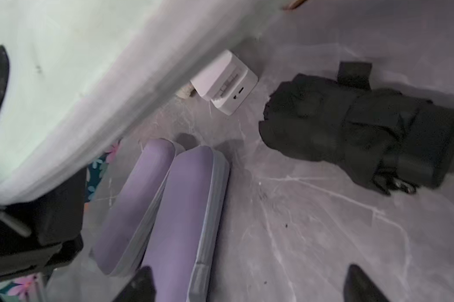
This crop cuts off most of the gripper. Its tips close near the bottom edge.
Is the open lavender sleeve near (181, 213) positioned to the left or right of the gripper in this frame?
Left.

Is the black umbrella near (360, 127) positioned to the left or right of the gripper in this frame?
Right.

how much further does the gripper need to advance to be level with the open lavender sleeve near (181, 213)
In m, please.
About 0.171 m.

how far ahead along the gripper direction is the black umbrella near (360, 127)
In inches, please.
About 5.1 in.

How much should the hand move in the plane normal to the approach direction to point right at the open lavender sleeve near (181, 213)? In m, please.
Left: 0.064 m / down: 0.138 m.

